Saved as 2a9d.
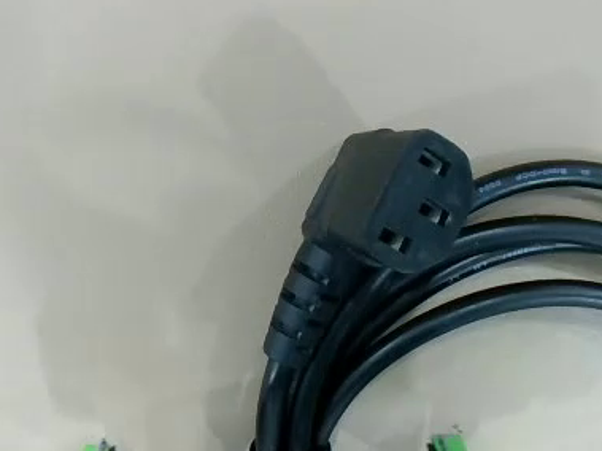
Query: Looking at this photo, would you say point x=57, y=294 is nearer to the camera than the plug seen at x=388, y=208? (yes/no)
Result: no
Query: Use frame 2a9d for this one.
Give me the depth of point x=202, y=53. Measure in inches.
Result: 4.7
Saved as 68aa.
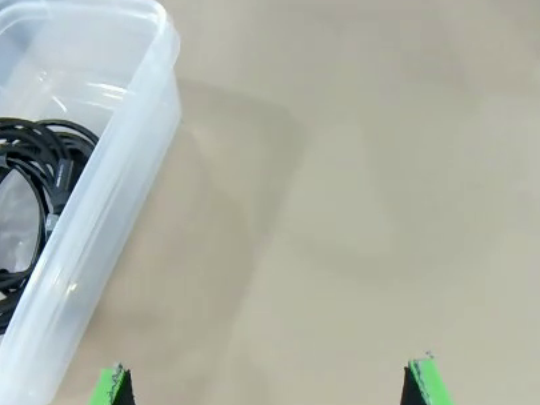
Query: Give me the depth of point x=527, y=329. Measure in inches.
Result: 12.9
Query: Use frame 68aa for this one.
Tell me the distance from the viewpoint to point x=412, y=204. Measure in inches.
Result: 14.7
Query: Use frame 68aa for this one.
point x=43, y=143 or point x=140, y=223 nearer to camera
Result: point x=43, y=143
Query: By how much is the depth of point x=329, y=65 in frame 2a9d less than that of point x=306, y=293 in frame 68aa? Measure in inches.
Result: 9.2
